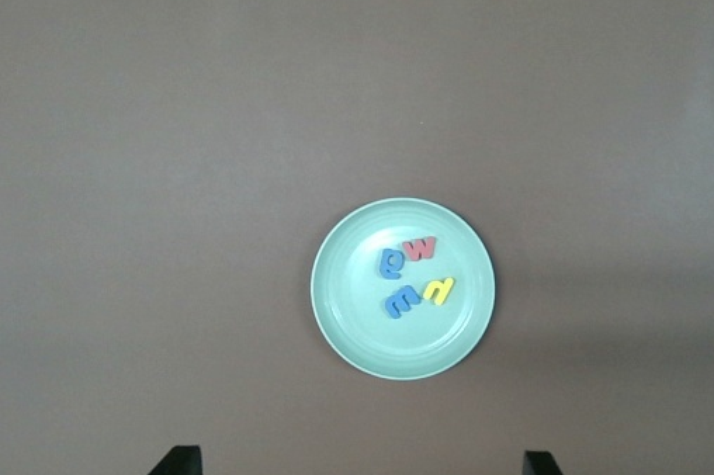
From the image, the width of the blue plate located at (401,271) is estimated at 7.8 inches.
The distance between the lens and the blue plate located at (401,271) is 24.0 inches.
